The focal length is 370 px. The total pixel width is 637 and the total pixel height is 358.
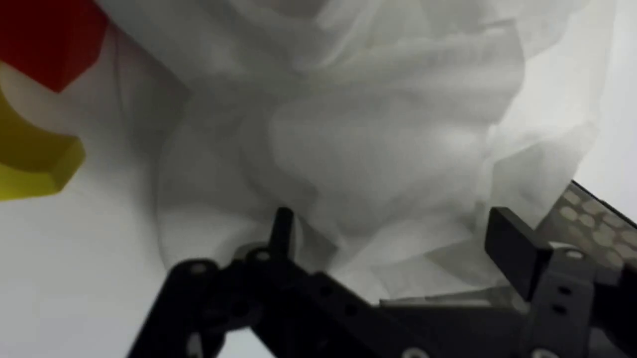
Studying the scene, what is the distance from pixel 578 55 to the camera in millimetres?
175

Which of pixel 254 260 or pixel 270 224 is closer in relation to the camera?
pixel 254 260

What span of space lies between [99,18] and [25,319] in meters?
0.18

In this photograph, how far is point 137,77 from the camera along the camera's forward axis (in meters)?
0.15

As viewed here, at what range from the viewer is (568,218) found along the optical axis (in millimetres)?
160

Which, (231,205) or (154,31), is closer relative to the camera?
(154,31)

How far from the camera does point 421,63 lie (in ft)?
0.46

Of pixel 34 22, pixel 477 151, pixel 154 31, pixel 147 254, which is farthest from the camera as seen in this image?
pixel 147 254

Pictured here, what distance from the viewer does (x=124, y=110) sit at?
0.15m

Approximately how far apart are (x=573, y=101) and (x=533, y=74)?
2.9cm

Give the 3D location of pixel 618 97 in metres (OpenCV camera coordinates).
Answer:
(0.162, -0.045, 0.198)

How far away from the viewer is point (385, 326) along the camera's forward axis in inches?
3.01

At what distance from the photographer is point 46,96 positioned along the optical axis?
0.478 ft

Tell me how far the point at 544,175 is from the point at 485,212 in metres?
0.03

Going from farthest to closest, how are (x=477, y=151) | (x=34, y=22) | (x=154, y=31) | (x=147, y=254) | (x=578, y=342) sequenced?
1. (x=147, y=254)
2. (x=477, y=151)
3. (x=154, y=31)
4. (x=34, y=22)
5. (x=578, y=342)

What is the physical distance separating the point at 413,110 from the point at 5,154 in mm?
155

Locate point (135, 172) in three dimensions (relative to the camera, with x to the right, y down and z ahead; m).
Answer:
(-0.087, -0.004, 0.170)

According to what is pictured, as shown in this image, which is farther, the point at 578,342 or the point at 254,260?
the point at 254,260

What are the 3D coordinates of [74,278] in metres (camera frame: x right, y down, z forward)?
(-0.133, 0.053, 0.197)

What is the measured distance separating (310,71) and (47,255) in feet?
0.54

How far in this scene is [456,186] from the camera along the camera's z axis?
6.07 inches

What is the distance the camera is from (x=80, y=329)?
0.719 ft

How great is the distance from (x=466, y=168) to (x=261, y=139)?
85mm
